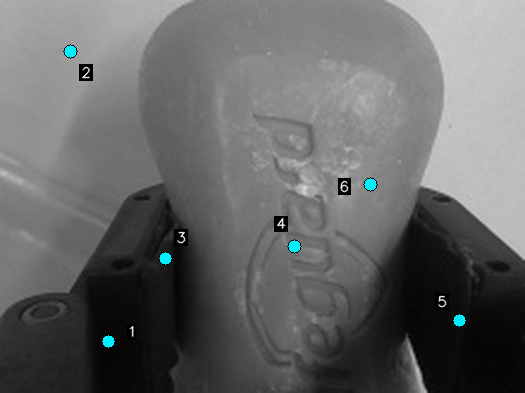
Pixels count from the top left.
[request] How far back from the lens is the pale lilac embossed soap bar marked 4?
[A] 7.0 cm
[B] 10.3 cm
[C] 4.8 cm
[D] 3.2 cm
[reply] A
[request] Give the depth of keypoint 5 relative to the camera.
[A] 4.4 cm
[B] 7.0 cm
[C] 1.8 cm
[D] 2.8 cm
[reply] B
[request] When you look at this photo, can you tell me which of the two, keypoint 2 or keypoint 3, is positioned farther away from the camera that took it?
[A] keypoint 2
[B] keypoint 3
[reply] A
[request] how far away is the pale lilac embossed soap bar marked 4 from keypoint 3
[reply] 1.9 cm
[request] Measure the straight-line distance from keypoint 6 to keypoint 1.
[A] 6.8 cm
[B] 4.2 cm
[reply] B
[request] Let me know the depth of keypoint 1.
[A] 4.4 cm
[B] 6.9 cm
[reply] B
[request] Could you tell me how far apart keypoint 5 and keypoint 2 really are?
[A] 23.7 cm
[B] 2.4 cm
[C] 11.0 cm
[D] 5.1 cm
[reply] C
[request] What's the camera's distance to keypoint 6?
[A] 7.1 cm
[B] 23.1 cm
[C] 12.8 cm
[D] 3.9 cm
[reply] A
